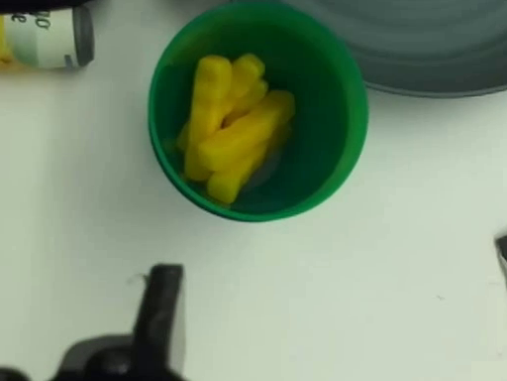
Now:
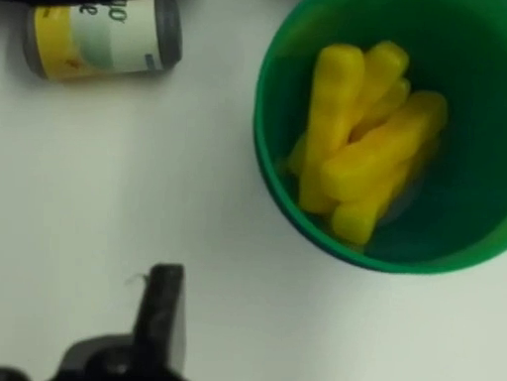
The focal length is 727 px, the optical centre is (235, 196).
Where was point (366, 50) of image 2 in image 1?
[233, 60]
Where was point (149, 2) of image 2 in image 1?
[68, 14]
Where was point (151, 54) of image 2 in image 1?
[69, 55]
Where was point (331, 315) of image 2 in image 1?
[211, 260]
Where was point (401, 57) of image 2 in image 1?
[259, 65]
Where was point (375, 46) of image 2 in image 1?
[240, 57]
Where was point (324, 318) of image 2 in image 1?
[206, 263]
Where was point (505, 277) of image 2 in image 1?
[342, 230]
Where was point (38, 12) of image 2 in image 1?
out of view
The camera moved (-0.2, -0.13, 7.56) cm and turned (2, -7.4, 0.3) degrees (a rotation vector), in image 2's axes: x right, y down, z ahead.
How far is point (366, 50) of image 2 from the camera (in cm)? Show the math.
Match in image 1: (233, 60)
Lens distortion: small
With the camera's turn undone = (233, 60) rotated by (-2, 7.4, -0.3) degrees = (326, 85)
Shift in x = 326 - 366 = -40 px
Pixels from centre = 326 - 235 = 91 px
Depth = (focal length · move right - pixels from centre · move ahead) / shift = (727 · (-0.2) - 91 · 7.56) / (-40) = (-145.4 - 687.96) / (-40) = -833.36 / (-40) = 20.8 cm
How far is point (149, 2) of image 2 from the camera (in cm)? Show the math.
Match in image 1: (68, 14)
Lens distortion: small
With the camera's turn undone = (68, 14) rotated by (-2, 7.4, -0.3) degrees = (165, 45)
Shift in y = 45 - 2 = 43 px
Pixels from centre = 45 - 196 = -151 px
Depth = (focal length · move down - pixels from centre · move ahead) / shift = (727 · (-0.13) - (-151) · 7.56) / 43 = (-94.51 - (-1141.56)) / 43 = 1047.05 / 43 = 24.3 cm
